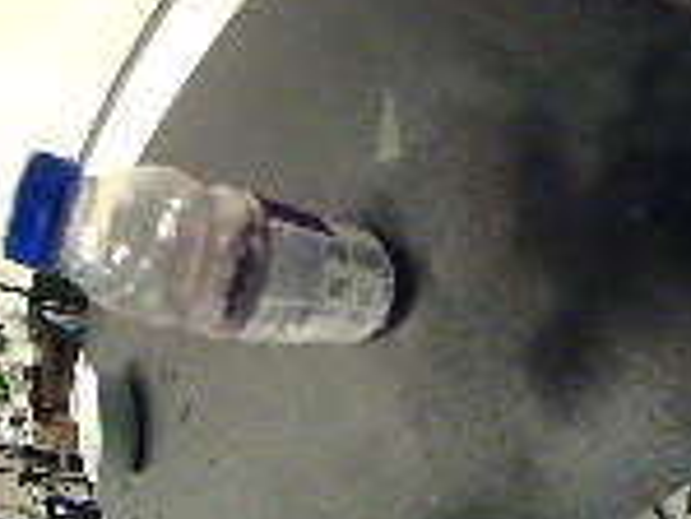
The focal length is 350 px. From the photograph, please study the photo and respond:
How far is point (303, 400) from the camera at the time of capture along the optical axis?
0.265 meters

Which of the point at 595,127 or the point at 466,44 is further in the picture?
the point at 466,44

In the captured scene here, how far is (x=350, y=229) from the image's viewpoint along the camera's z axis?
0.641 ft

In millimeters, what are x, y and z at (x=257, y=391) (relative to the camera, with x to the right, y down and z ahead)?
(-75, 118, 307)

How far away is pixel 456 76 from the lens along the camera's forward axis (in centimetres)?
21.4

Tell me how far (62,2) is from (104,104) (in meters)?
0.290

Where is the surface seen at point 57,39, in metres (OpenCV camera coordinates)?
(-0.693, -0.458, 0.559)

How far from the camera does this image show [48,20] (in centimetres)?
51.5

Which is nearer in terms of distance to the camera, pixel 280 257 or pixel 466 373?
pixel 280 257

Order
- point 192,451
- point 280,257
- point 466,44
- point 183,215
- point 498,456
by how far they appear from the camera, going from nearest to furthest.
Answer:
1. point 183,215
2. point 280,257
3. point 498,456
4. point 466,44
5. point 192,451

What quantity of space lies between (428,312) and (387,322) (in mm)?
30

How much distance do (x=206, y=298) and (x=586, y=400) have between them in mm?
167

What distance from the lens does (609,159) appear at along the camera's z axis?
0.143 meters

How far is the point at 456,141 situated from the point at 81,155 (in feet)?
3.524

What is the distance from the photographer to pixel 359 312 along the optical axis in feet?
0.601

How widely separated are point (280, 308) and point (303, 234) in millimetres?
34

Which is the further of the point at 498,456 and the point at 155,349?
the point at 155,349

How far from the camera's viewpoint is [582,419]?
0.142m

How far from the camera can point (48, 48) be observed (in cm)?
56.7

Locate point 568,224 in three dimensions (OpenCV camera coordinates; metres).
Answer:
(0.110, -0.011, 0.157)

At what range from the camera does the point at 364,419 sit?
225 millimetres

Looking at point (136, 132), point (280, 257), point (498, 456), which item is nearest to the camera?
point (280, 257)

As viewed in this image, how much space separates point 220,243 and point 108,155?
104.7 cm
